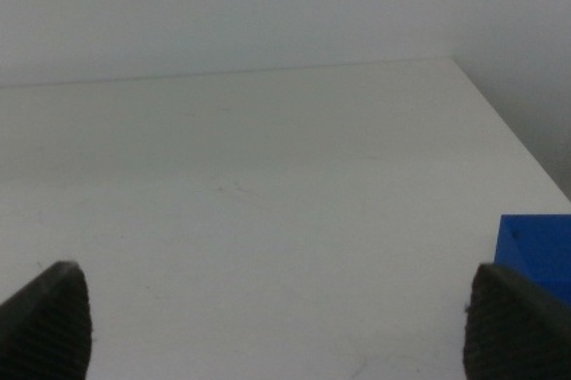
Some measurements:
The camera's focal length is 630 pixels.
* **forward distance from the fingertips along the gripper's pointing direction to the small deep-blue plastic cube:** 146 mm
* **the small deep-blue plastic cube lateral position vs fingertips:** right: 138 mm
